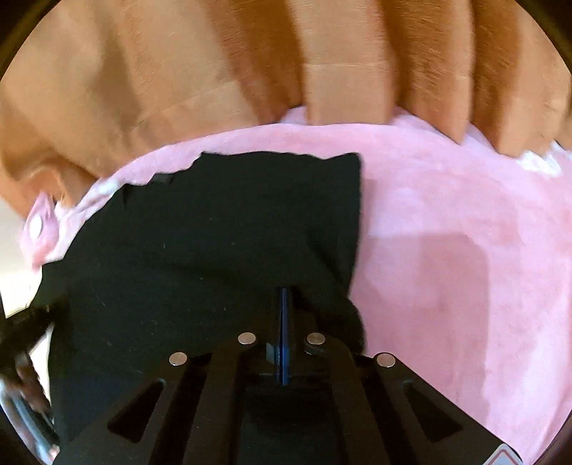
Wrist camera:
### How far does the camera sit from pixel (x=122, y=148) in mm?
Its depth is about 226 millimeters.

### Give the depth of pixel (x=273, y=377) relative to the camera. Use mm.
It's 66 millimeters away.

### How far is the pink blanket at pixel (x=447, y=233) from where the picture was taken in mm? Not visible? Then just say skip.
Around 90 millimeters.

